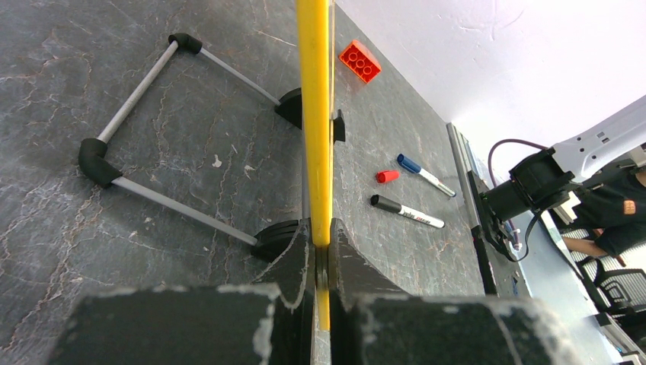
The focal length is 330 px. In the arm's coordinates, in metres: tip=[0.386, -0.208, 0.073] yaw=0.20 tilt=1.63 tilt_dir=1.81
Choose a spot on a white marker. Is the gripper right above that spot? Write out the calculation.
White marker: pixel (380, 201)
Spot straight below the gripper: (248, 281)
Error right in the picture ≈ 0.125 m
Error up in the picture ≈ 0.125 m
Picture right, in the arm's axes = (cos(yaw), sin(yaw)) = (cos(0.20), sin(0.20)) = (0.980, 0.199)
Picture up, in the arm's axes = (-sin(yaw), cos(yaw)) = (-0.199, 0.980)
Move = error right * picture right + error up * picture up = 0.125 * (0.980, 0.199) + 0.125 * (-0.199, 0.980) = (0.098, 0.147) m
Target = tip + move = (0.386, -0.208) + (0.098, 0.147) = (0.484, -0.061) m
Length of the move = sqrt(0.098^2 + 0.147^2) = 0.177 m
Lined up (within 0.02 m)? 0.177 >= 0.02, so no
